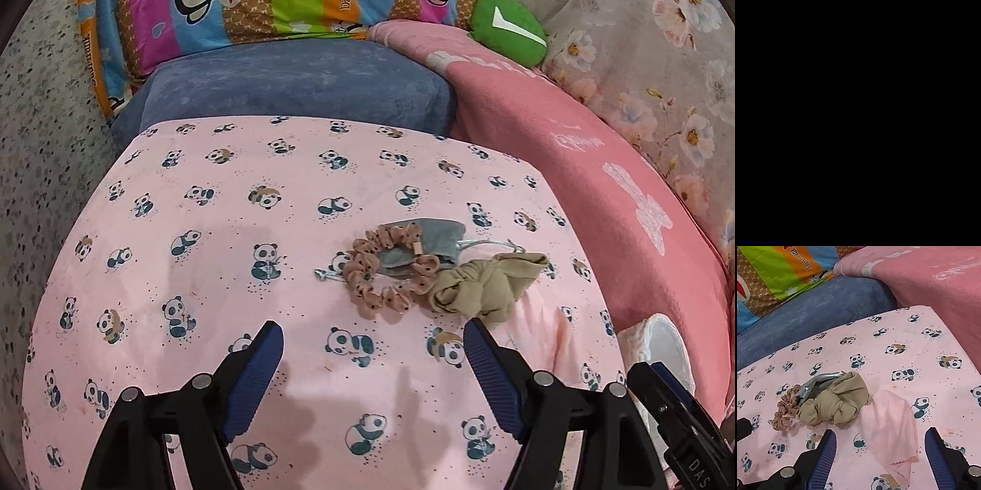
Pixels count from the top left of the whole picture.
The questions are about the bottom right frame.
The stocking @ (836, 403) is at a depth of 245 mm.
The width across the stocking @ (836, 403) works out to 55 mm.
Taking its longest dimension, the stocking @ (836, 403) measures about 92 mm.
